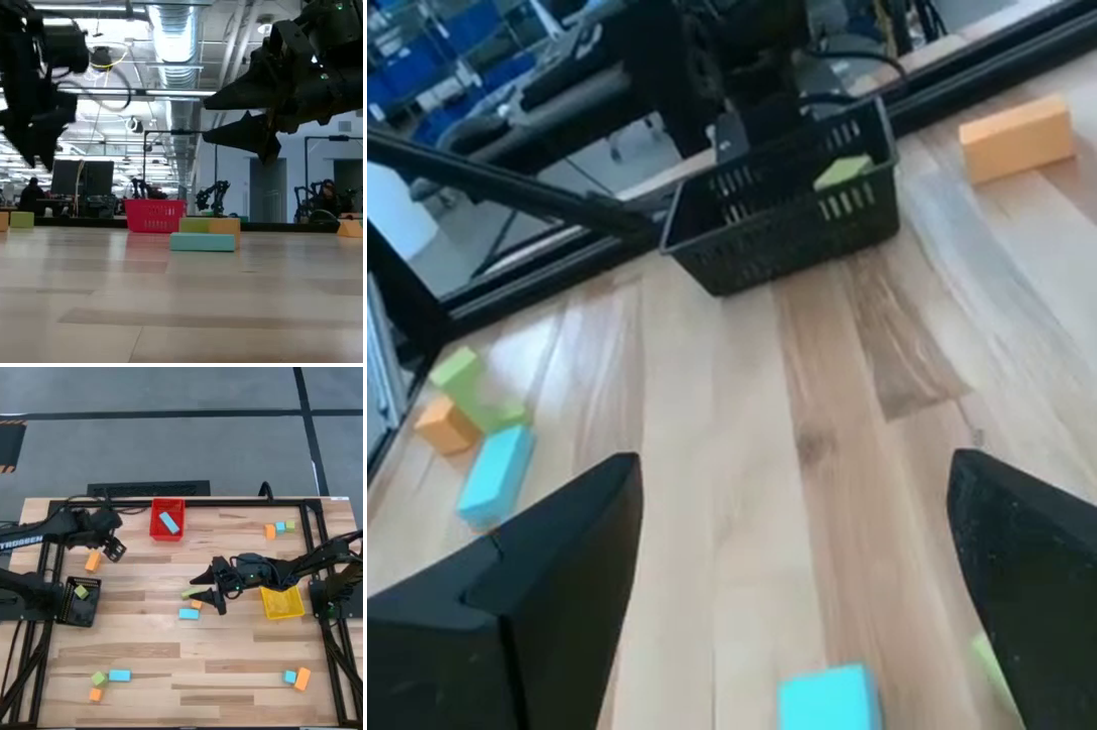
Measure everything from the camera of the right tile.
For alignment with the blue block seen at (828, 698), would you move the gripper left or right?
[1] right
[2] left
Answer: 1
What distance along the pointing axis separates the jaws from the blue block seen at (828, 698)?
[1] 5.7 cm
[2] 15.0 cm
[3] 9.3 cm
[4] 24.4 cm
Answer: 1
